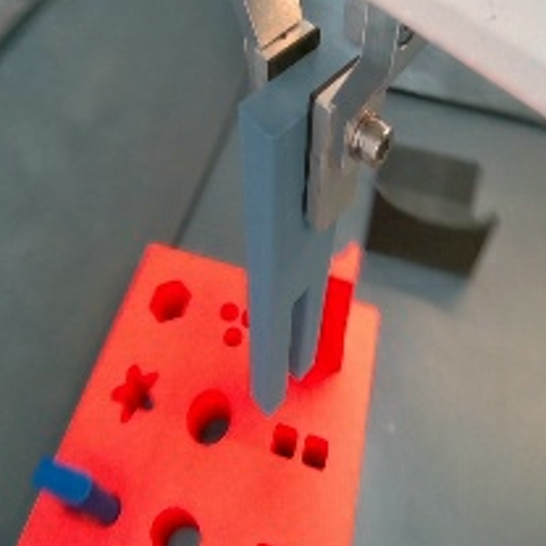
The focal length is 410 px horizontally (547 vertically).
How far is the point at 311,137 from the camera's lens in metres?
0.129

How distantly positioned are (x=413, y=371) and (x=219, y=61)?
400 mm

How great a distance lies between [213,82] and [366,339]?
347mm

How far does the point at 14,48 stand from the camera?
37.8cm

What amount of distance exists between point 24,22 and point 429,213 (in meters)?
0.453

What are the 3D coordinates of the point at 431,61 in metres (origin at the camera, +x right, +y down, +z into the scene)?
(0.223, -0.222, 0.567)

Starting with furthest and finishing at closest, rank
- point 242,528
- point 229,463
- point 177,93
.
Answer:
point 177,93 > point 229,463 > point 242,528

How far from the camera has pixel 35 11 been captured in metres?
0.401

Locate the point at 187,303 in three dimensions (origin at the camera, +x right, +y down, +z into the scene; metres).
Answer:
(-0.083, 0.022, 0.401)

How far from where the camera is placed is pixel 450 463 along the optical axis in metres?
0.362

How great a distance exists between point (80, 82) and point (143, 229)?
0.418 ft

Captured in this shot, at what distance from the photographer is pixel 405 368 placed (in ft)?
1.323

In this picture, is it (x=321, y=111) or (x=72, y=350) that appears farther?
(x=72, y=350)

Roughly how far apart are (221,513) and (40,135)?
0.301 metres

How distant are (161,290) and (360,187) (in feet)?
0.863

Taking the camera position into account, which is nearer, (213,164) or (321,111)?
(321,111)

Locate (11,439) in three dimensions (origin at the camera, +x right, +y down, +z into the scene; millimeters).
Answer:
(-209, 100, 330)

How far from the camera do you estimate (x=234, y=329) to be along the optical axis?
371mm

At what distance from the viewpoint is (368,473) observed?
36.0 centimetres

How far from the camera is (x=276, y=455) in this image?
12.60 inches

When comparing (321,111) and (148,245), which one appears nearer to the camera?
(321,111)

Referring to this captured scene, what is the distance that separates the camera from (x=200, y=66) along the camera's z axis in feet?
1.777

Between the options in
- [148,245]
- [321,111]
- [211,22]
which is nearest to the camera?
[321,111]
